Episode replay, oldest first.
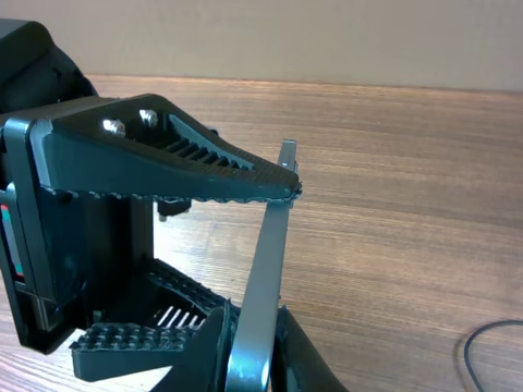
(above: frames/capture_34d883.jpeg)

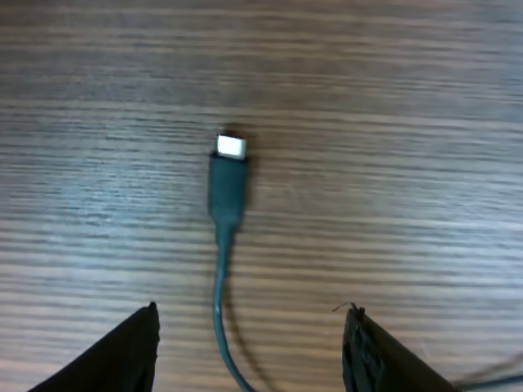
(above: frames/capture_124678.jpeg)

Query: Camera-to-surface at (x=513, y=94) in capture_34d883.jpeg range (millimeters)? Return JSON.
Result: {"estimate_mm": 564}
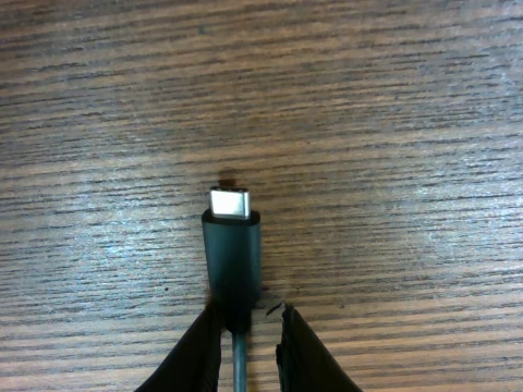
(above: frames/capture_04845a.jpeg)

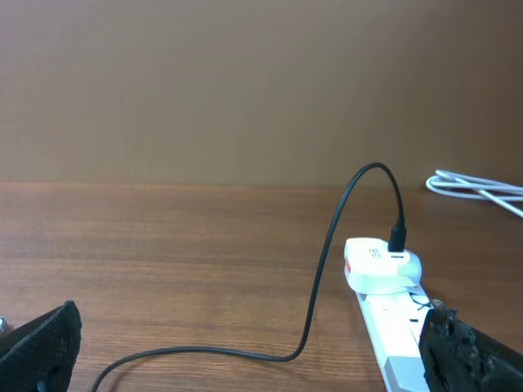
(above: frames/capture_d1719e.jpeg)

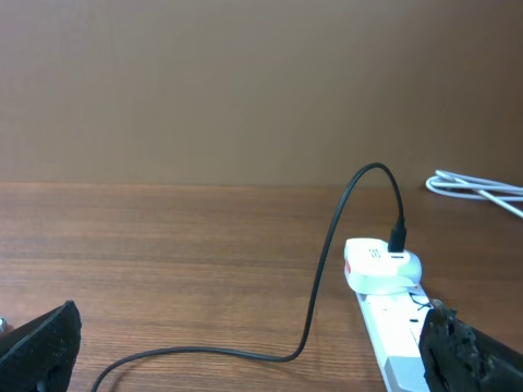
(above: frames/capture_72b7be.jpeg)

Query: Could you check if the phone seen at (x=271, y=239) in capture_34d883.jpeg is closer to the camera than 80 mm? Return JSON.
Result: {"estimate": false}
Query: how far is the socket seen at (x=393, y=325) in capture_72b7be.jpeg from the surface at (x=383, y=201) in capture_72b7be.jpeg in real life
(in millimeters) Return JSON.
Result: {"estimate_mm": 319}
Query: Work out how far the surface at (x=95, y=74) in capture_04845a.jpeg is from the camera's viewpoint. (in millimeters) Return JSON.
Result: {"estimate_mm": 63}
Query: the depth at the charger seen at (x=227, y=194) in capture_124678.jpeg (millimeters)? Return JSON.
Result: {"estimate_mm": 115}
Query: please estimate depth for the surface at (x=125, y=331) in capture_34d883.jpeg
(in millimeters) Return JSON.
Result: {"estimate_mm": 149}
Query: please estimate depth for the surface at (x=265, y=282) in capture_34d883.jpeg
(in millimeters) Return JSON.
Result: {"estimate_mm": 84}
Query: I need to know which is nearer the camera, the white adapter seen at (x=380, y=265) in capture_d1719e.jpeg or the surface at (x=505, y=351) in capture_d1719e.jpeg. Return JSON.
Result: {"estimate": "surface at (x=505, y=351) in capture_d1719e.jpeg"}
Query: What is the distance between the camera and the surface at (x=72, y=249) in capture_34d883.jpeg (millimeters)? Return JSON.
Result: {"estimate_mm": 129}
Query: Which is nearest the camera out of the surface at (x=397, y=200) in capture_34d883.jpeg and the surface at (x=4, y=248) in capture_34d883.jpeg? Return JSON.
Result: {"estimate": "surface at (x=4, y=248) in capture_34d883.jpeg"}
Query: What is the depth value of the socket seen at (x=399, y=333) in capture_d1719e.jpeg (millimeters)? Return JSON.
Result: {"estimate_mm": 305}
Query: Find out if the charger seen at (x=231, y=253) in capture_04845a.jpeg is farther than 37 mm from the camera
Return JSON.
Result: {"estimate": true}
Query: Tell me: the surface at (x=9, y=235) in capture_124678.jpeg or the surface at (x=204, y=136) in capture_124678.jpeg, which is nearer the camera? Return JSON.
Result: {"estimate": "surface at (x=204, y=136) in capture_124678.jpeg"}
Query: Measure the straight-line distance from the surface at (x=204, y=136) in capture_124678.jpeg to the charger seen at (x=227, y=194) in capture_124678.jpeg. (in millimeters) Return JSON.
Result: {"estimate_mm": 20}
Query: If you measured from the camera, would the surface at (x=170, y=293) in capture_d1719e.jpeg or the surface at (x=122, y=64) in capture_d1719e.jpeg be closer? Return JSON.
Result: {"estimate": "surface at (x=170, y=293) in capture_d1719e.jpeg"}
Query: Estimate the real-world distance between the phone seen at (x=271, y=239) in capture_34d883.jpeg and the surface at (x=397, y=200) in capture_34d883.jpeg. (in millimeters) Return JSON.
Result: {"estimate_mm": 440}
